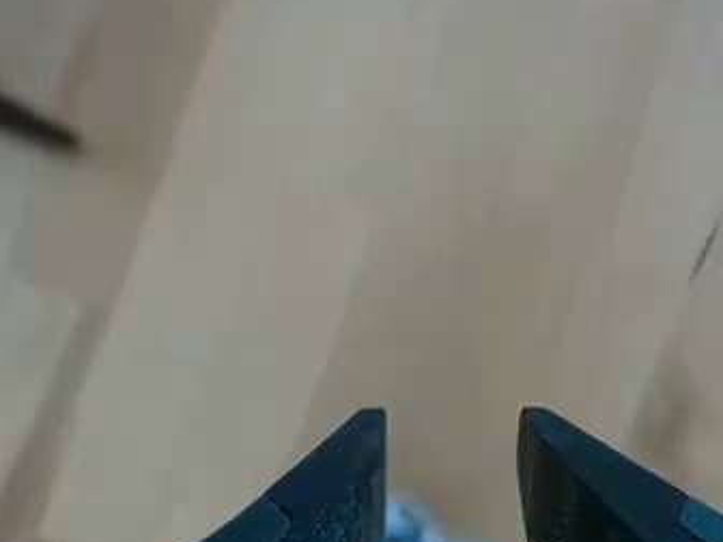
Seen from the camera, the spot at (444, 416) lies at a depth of 30.7 cm.
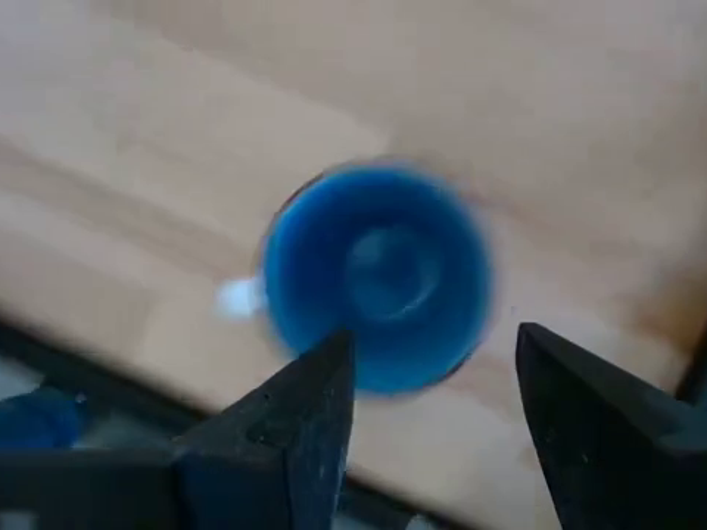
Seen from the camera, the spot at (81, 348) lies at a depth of 31.3 cm.
